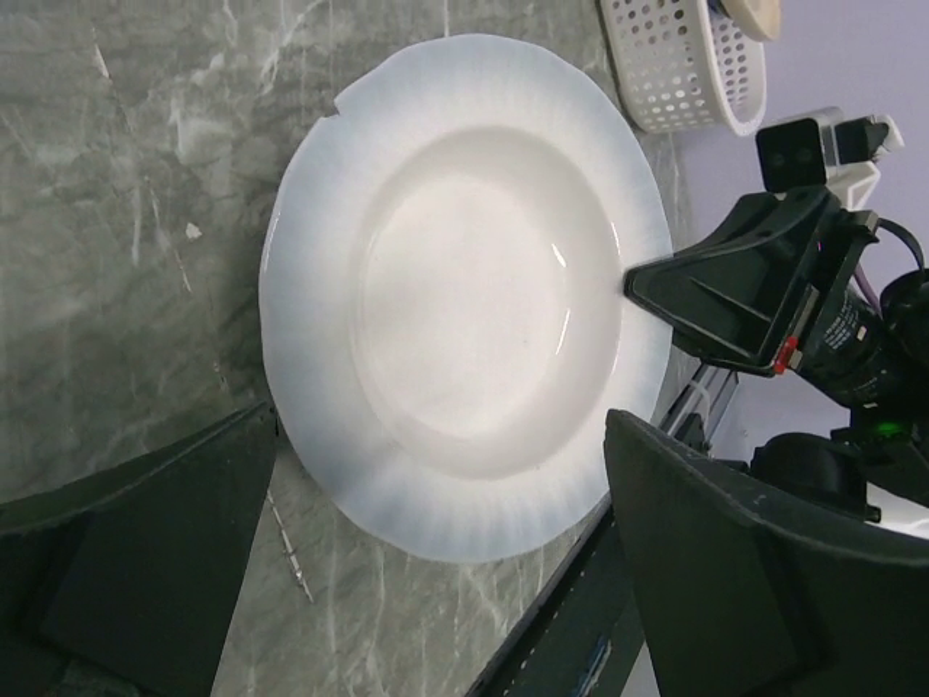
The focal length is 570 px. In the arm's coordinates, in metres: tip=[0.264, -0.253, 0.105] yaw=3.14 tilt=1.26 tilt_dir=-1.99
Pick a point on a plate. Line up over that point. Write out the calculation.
Plate: pixel (453, 334)
Going straight down, the gripper lands at: (311, 424)
Gap right in the picture ≈ 0.074 m
Gap up in the picture ≈ 0.042 m
Picture right, in the arm's axes = (cos(yaw), sin(yaw)) = (cos(3.14), sin(3.14)) = (-1.000, 0.002)
Picture up, in the arm's axes = (-sin(yaw), cos(yaw)) = (-0.002, -1.000)
Move = gap right × picture right + gap up × picture up = 0.074 × (-1.000, 0.002) + 0.042 × (-0.002, -1.000) = (-0.074, -0.042) m
Goal = tip + move = (0.264, -0.253) + (-0.074, -0.042) = (0.190, -0.295) m
Distance to move = √((-0.074)² + (-0.042)²) = 0.085 m
Already lined up (within 0.02 m)? 0.085 ≥ 0.02, so no
